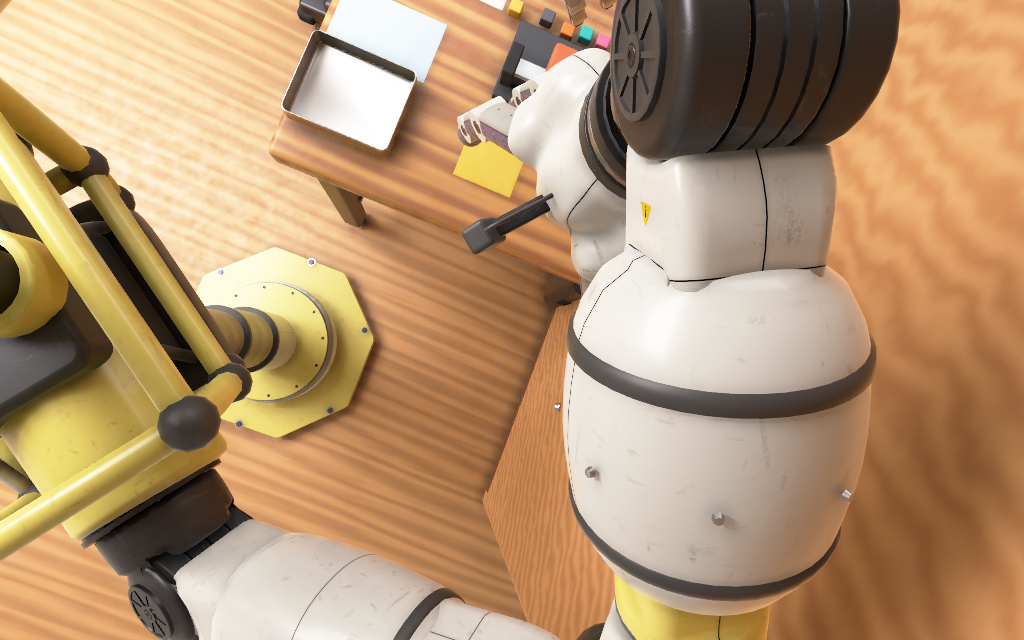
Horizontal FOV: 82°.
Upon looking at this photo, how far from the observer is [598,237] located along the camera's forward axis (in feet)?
1.271

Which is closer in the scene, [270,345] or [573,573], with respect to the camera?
[573,573]

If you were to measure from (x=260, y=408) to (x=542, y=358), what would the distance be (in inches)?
35.36

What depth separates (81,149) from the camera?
0.749 m

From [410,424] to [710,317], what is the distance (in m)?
1.803

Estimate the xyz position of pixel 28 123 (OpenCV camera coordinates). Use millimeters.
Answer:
(-544, -221, 663)

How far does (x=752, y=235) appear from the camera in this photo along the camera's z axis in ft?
0.776

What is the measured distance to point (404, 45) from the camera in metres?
1.235

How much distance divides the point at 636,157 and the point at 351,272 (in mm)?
1786

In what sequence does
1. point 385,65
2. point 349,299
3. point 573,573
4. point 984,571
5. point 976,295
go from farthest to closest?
point 349,299
point 385,65
point 573,573
point 976,295
point 984,571

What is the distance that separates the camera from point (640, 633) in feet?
1.106

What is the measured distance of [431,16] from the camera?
1.249m

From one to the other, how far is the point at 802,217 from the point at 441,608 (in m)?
0.464

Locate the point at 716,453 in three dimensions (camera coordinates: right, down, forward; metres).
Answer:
(0.082, 0.054, 0.237)

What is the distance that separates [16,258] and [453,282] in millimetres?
1479

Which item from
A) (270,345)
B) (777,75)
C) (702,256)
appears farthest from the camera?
(270,345)

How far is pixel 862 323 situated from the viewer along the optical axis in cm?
25.3

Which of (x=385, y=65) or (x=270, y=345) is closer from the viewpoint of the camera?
(x=385, y=65)

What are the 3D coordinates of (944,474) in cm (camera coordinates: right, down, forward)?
(29.2, 10.4, 39.7)

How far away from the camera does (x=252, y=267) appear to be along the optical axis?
6.111ft

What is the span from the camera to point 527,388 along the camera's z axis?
1.929 metres

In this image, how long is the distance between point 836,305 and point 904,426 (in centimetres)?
27.3

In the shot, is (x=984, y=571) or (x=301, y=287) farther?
(x=301, y=287)
